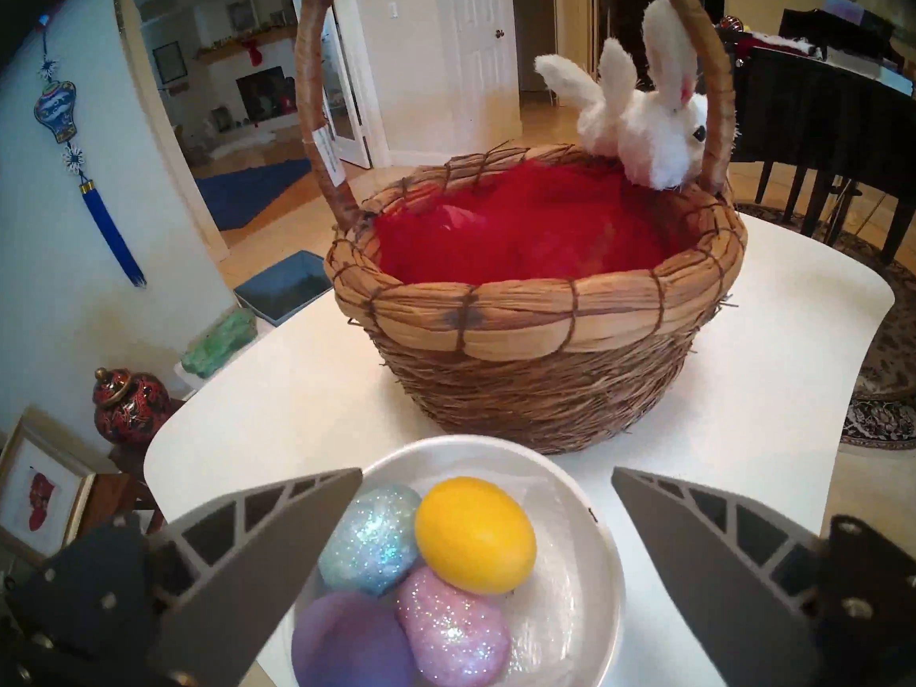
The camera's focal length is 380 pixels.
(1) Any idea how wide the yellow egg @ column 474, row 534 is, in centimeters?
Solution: 4.8 cm
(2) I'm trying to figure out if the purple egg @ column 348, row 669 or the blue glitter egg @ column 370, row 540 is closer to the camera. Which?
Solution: the purple egg
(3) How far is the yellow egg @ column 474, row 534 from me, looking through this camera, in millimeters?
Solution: 134 mm
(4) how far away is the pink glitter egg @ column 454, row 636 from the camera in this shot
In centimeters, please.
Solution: 13.1 cm
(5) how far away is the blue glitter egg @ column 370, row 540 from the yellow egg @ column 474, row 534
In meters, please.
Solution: 0.049 m
